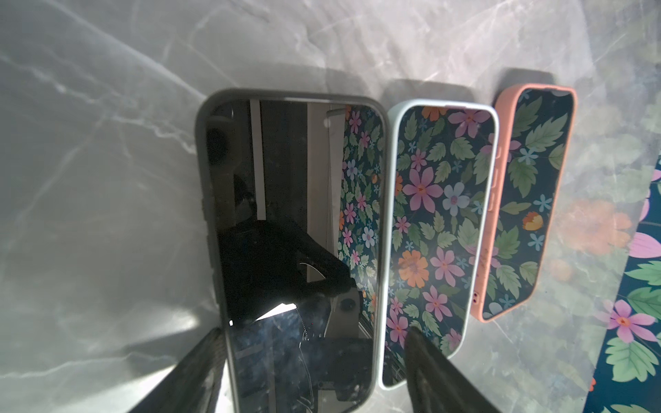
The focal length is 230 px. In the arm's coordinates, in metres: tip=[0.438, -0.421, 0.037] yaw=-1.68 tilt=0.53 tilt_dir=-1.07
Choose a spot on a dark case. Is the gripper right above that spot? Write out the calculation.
Dark case: pixel (290, 95)
Going straight down, the gripper lands at: (302, 320)
Error right in the picture ≈ -0.003 m
Error up in the picture ≈ 0.091 m
Picture right, in the arm's axes = (cos(yaw), sin(yaw)) = (cos(-1.68), sin(-1.68)) = (-0.109, -0.994)
Picture up, in the arm's axes = (-sin(yaw), cos(yaw)) = (0.994, -0.109)
Move = error right × picture right + error up × picture up = -0.003 × (-0.109, -0.994) + 0.091 × (0.994, -0.109) = (0.091, -0.007) m
Target = tip + move = (0.438, -0.421) + (0.091, -0.007) = (0.529, -0.428) m
Distance to move = √(0.091² + (-0.007)²) = 0.091 m
Lined up (within 0.02 m)? 0.091 ≥ 0.02, so no
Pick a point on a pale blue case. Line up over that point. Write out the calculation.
Pale blue case: pixel (439, 222)
Going straight down, the gripper lands at: (302, 320)
Error right in the picture ≈ 0.082 m
Error up in the picture ≈ 0.036 m
Picture right, in the arm's axes = (cos(yaw), sin(yaw)) = (cos(-1.68), sin(-1.68)) = (-0.109, -0.994)
Picture up, in the arm's axes = (-sin(yaw), cos(yaw)) = (0.994, -0.109)
Move = error right × picture right + error up × picture up = 0.082 × (-0.109, -0.994) + 0.036 × (0.994, -0.109) = (0.027, -0.085) m
Target = tip + move = (0.438, -0.421) + (0.027, -0.085) = (0.465, -0.506) m
Distance to move = √(0.027² + (-0.085)²) = 0.089 m
Lined up before moving (within 0.02 m)? 0.089 ≥ 0.02, so no
